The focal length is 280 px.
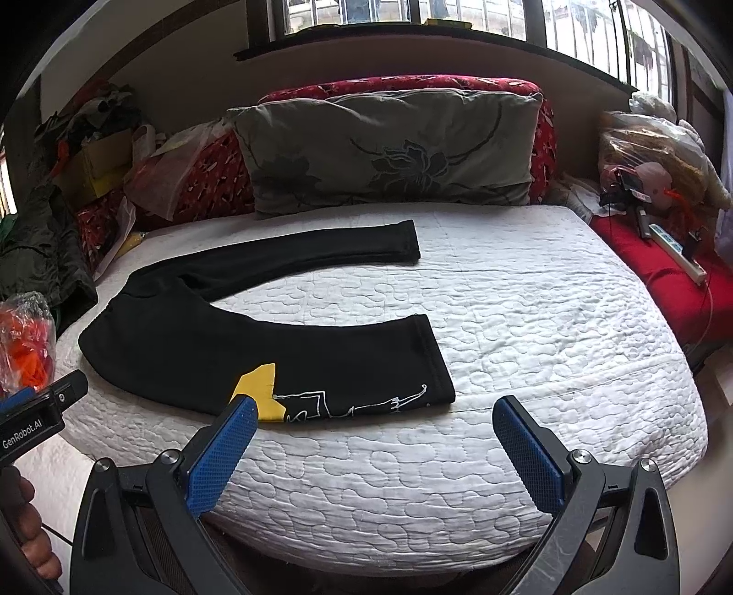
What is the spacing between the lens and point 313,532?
0.177 meters

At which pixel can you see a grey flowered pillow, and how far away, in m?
[390,151], 0.484 m

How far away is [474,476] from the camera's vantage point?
0.191m

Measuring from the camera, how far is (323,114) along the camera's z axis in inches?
17.20

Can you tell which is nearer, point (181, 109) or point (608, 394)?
point (608, 394)

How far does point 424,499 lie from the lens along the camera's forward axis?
186 millimetres

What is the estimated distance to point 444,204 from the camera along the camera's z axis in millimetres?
537

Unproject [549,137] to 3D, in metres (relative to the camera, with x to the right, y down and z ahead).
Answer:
(0.449, -0.451, 0.507)

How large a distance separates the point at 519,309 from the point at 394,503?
252 mm

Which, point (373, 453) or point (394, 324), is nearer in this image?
point (373, 453)

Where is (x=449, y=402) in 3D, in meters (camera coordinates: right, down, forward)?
(0.065, 0.076, 0.229)

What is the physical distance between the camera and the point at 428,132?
0.458 metres

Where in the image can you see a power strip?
[678,252]

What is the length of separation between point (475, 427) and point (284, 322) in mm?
226

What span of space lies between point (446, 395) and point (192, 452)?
201 mm

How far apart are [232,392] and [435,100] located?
0.590 meters

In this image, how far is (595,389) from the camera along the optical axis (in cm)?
22.1

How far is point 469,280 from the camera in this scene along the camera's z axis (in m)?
0.349
